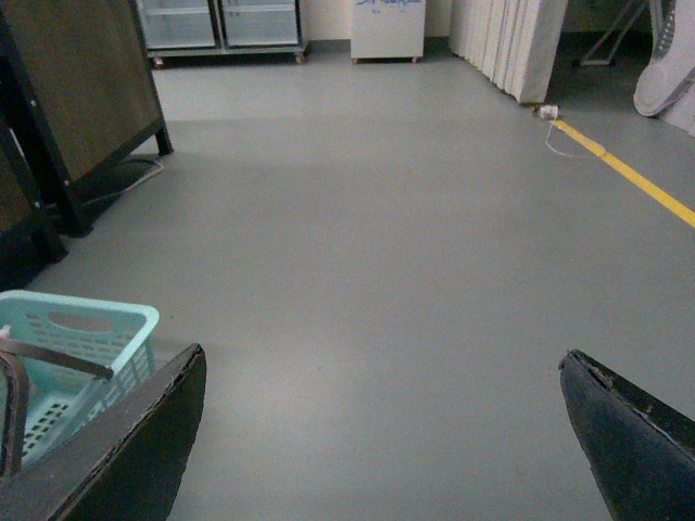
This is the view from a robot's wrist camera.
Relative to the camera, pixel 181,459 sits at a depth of 8.8 centimetres.
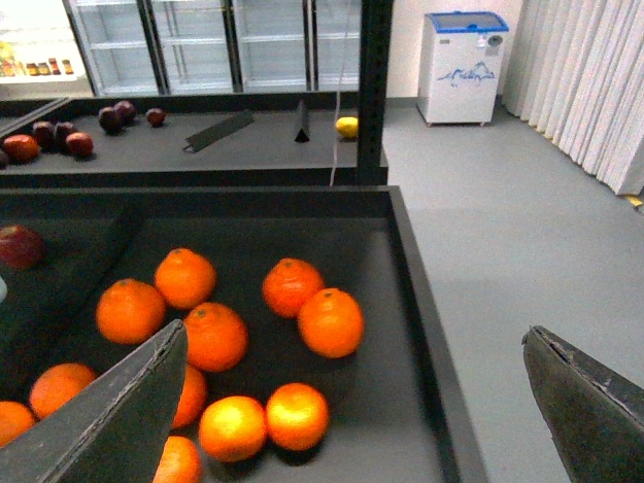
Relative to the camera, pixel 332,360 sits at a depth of 59.5 centimetres.
